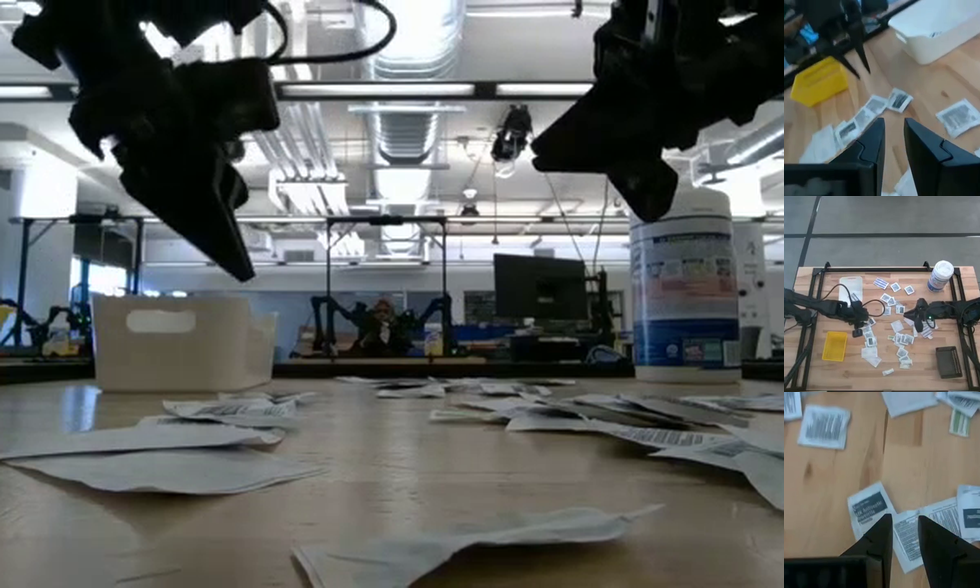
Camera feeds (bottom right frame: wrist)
(1) Can you estimate how wide the dark label seen at (870,507) actually is?
Solution: 1.9 centimetres
(2) How far away does the dark label seen at (870,507) sit from the point where this was shot?
Solution: 19.0 centimetres
(3) I need the length of the dark label seen at (870,507).
Solution: 3.4 centimetres
